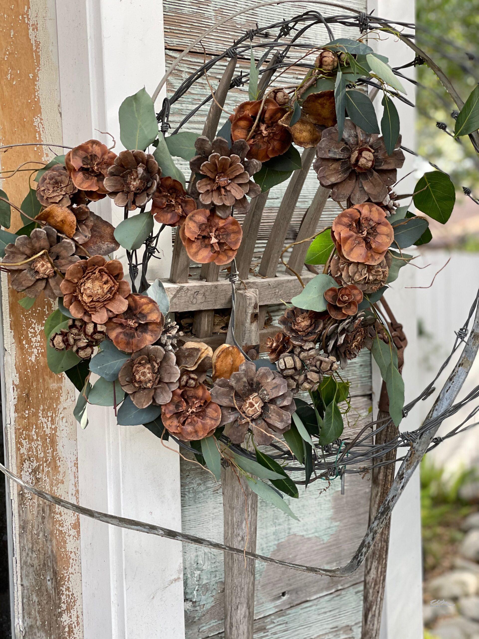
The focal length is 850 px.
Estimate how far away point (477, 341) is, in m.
0.984
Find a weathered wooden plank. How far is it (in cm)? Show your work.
Location: (223, 291)
Edges: (169, 298), (313, 276)
Size in pixels = √((313 - 169)² + (298 - 276)²) = 146 px
Actual size ≈ 17.5 cm
Distance = focal length · actual size / size in pixels = 850 · 17.5 / 146 = 101.9 cm
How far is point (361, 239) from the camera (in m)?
0.892
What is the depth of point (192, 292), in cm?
99.7
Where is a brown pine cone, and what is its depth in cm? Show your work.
Location: (361, 273)
Edges: (330, 269), (387, 275)
Size in pixels = √((387 - 330)² + (275 - 269)²) = 57 px
Actual size ≈ 6.1 cm
Distance = focal length · actual size / size in pixels = 850 · 6.1 / 57 = 91.0 cm
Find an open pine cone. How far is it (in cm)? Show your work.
Location: (254, 403)
Edges: (216, 379), (291, 426)
Size in pixels = √((291 - 216)² + (426 - 379)²) = 89 px
Actual size ≈ 9.1 cm
Distance = focal length · actual size / size in pixels = 850 · 9.1 / 89 = 86.9 cm
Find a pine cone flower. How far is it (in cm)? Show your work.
Location: (356, 164)
Edges: (316, 149), (395, 179)
Size in pixels = √((395 - 316)² + (179 - 149)²) = 85 px
Actual size ≈ 9.1 cm
Distance = focal length · actual size / size in pixels = 850 · 9.1 / 85 = 91.0 cm
